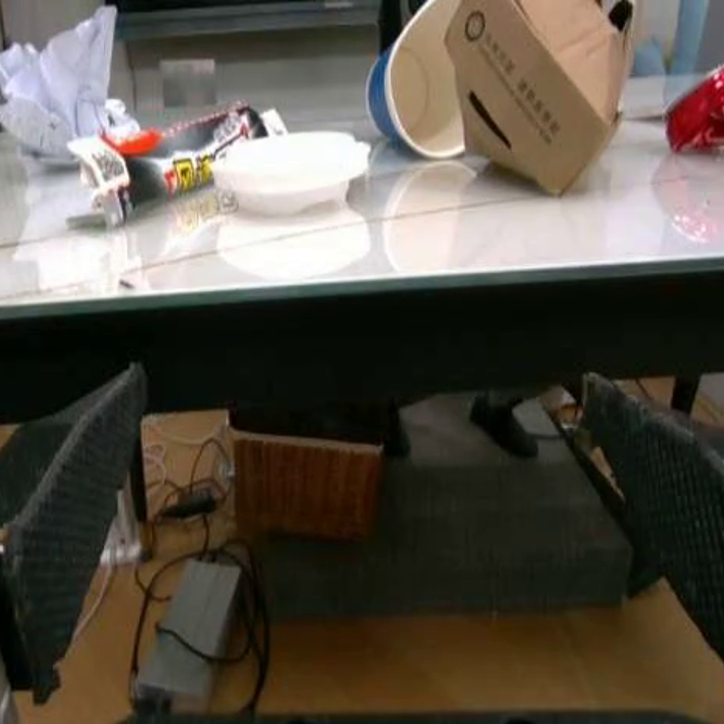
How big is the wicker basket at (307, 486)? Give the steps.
True size ≈ 29.9 cm
Opposite edges: (235, 481), (378, 491)
Size in pixels = √((378 - 235)² + (491 - 481)²) = 143 px
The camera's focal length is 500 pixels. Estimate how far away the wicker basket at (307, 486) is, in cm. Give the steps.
Depth = focal length × true size / size in pixels = 500 × 29.9 / 143 = 104.5 cm
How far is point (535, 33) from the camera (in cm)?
26.2
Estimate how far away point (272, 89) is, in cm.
248.0
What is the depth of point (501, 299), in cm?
20.0
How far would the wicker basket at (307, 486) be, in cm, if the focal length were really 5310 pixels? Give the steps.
Depth = focal length × true size / size in pixels = 5310 × 29.9 / 143 = 1110.3 cm
